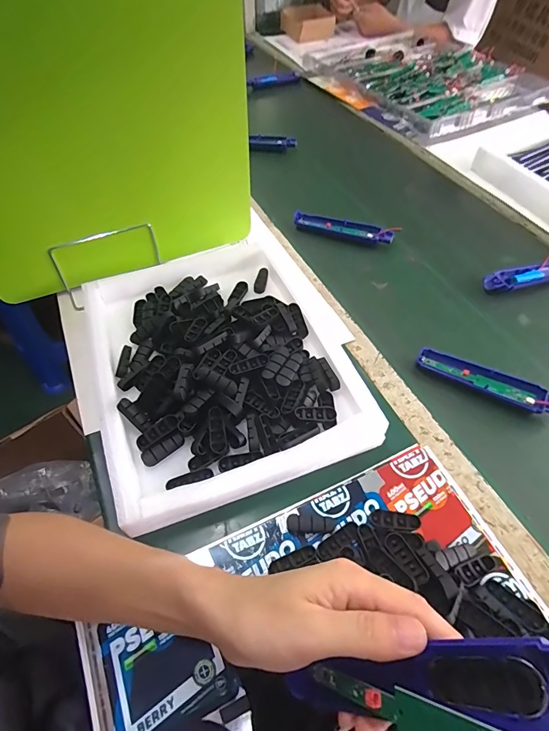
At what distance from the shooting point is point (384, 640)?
189 millimetres

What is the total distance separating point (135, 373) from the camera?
0.458m

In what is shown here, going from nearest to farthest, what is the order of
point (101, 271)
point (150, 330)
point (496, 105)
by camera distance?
point (150, 330) → point (101, 271) → point (496, 105)

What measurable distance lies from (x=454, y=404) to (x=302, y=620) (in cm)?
39.5

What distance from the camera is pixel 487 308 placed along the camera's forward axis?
0.602m

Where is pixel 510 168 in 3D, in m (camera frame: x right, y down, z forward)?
(0.441, -0.367, 0.761)

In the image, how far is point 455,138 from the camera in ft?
3.171

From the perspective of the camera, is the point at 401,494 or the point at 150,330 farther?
the point at 150,330

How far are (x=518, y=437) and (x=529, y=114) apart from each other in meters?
0.971

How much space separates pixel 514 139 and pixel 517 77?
0.849 ft

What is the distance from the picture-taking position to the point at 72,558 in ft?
0.893

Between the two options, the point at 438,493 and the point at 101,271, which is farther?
the point at 101,271

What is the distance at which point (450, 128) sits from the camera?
960mm

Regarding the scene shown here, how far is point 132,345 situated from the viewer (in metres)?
0.492

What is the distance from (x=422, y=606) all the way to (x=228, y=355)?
31.9 cm

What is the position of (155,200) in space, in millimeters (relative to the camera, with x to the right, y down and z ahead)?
(-157, -215, 512)

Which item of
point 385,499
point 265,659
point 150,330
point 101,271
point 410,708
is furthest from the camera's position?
point 101,271

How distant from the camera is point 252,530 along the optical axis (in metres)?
0.373

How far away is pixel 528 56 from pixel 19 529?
2.891 metres

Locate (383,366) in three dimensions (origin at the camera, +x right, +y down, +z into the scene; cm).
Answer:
(14.3, 0.2, 51.6)

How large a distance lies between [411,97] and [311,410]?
98.9 centimetres

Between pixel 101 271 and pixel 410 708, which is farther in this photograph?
pixel 101 271

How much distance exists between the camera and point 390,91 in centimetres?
105.8
